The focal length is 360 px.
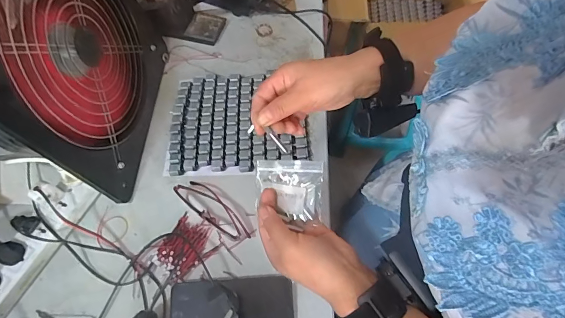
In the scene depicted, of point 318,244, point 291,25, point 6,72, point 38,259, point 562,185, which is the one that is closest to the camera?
point 562,185

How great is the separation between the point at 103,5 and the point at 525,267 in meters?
0.621

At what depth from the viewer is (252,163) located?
0.604 metres

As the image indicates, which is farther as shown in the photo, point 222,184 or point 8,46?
point 222,184

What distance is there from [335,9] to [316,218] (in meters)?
0.902

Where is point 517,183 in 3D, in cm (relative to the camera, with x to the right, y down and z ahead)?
(13.9, 1.4, 21.5)

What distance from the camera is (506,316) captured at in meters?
0.186

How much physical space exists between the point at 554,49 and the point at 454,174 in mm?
93

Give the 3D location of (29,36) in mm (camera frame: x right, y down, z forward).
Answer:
(-295, -143, 424)

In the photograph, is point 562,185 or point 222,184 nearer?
point 562,185

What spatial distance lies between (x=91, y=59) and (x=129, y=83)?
0.088 m

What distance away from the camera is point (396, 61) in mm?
375

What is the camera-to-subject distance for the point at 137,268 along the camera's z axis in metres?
0.534

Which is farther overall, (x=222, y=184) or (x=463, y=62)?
(x=222, y=184)

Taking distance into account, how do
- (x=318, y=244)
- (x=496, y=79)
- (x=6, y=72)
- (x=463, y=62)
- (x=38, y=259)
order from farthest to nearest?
(x=38, y=259)
(x=6, y=72)
(x=318, y=244)
(x=463, y=62)
(x=496, y=79)

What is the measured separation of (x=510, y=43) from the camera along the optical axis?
0.244 metres

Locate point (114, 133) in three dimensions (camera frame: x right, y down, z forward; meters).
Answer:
(-0.256, -0.038, 0.555)

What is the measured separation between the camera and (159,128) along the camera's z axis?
65.2cm

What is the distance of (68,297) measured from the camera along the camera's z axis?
53.1 centimetres

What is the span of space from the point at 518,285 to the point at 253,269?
0.397 m

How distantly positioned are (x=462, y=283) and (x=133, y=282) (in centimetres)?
46.5

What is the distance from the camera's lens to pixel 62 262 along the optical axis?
56.0 centimetres

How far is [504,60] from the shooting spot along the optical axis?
24.2 centimetres
